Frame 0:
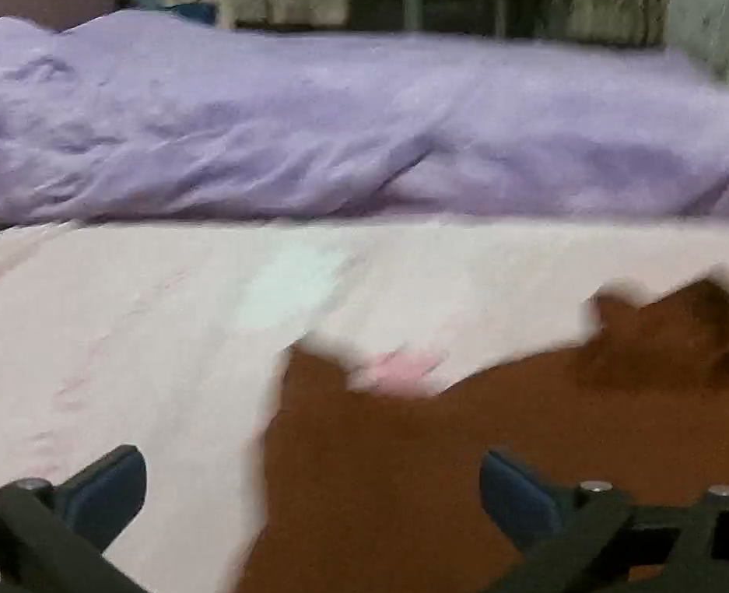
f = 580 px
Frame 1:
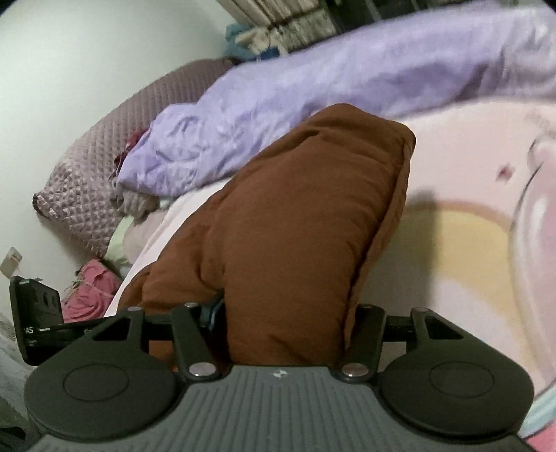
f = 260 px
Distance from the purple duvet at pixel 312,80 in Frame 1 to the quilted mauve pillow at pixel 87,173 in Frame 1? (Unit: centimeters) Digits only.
115.3
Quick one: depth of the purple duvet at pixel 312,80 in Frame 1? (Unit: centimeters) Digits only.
64.3
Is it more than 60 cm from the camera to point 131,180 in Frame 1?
yes
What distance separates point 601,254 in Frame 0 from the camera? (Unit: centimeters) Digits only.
55.4
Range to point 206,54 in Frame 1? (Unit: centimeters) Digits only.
200.2
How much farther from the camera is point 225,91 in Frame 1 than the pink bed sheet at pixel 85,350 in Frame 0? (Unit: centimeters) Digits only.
86.5
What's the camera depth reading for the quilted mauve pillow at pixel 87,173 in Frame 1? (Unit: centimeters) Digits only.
102.7
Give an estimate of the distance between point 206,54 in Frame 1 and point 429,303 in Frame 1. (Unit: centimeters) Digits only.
267.2
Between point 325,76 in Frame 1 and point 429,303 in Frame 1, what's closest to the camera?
point 429,303 in Frame 1
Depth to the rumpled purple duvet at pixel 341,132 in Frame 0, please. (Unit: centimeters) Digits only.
70.9
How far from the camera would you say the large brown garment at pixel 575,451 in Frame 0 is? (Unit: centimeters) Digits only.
29.5
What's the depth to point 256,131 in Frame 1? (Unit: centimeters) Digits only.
61.5
